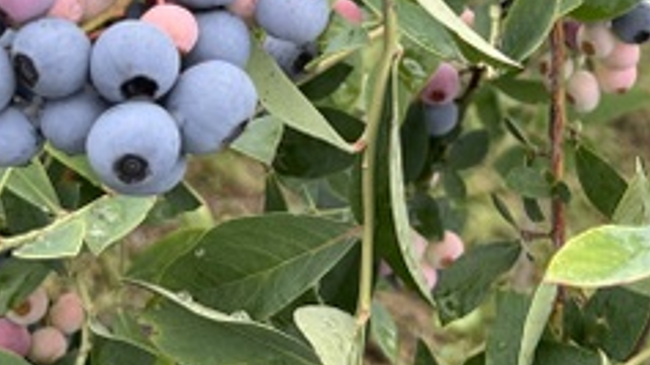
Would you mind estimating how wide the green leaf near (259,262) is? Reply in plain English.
To grasp the green leaf near (259,262), the gripper must open about 0.8 inches.

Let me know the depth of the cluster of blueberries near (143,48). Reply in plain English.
The distance between the lens and the cluster of blueberries near (143,48) is 13.1 inches.

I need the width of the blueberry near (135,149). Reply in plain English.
From the image, the width of the blueberry near (135,149) is estimated at 0.6 inches.

